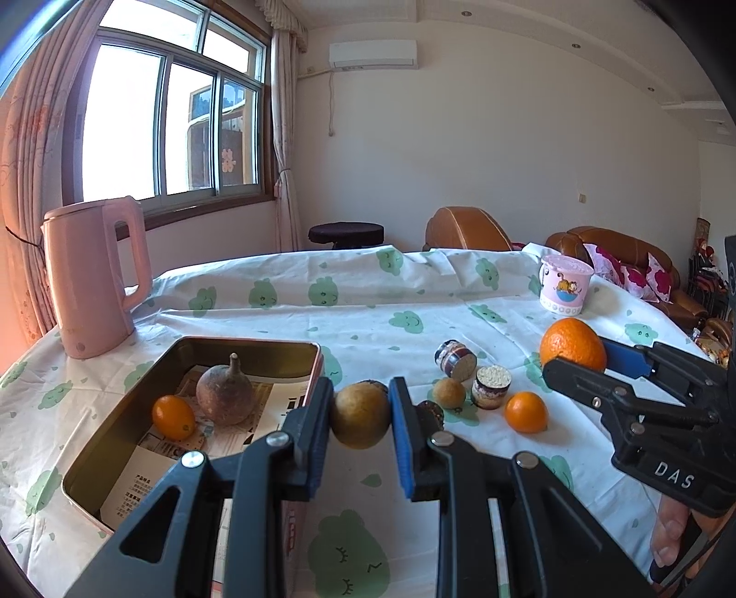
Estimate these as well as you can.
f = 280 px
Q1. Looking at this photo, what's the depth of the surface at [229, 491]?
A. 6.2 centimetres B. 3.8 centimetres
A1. A

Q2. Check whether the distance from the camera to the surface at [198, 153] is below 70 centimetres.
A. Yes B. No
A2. B

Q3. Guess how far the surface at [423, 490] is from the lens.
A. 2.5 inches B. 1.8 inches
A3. A

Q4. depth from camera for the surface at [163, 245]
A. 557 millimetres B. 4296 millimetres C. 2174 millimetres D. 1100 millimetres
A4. D

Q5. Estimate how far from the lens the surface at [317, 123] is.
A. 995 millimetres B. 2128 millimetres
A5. B

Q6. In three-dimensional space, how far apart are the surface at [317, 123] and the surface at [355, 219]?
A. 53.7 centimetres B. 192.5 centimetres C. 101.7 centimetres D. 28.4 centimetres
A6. C

